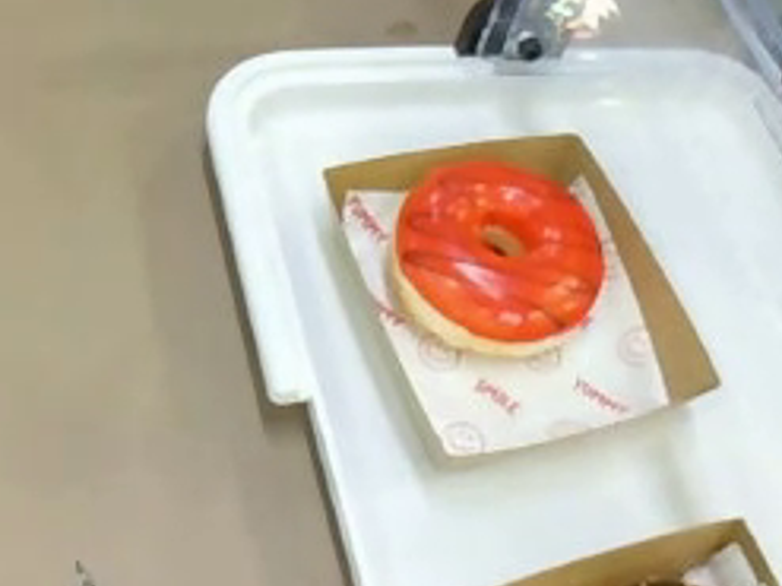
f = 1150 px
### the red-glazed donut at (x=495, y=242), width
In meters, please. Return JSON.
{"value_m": 0.090}

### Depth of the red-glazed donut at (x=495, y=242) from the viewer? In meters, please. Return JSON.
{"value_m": 0.478}

